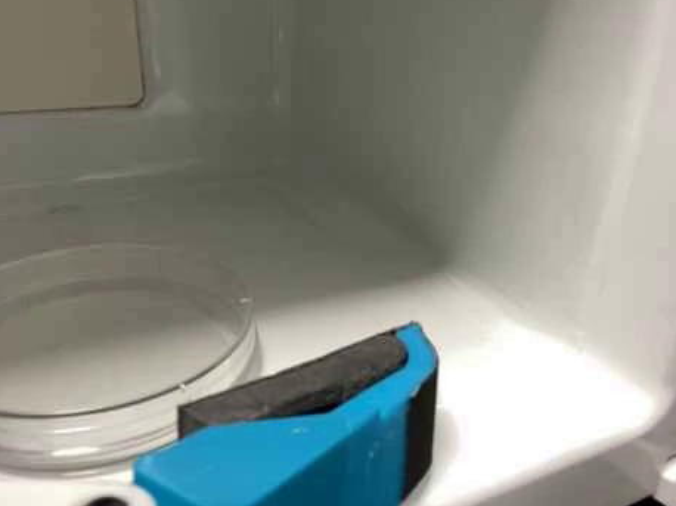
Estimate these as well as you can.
the open incubator at (518, 214) to the spot at pixel (474, 418) dist = 8.1 cm
the spot at pixel (96, 394)–the spot at pixel (645, 241) distance = 16.8 cm
nearest pick (the spot at pixel (474, 418), the open incubator at (518, 214)) = the spot at pixel (474, 418)
the spot at pixel (96, 394) depth (from camera) = 20.0 cm
depth to the spot at pixel (645, 241) = 19.3 cm
the spot at pixel (602, 226) depth = 20.7 cm
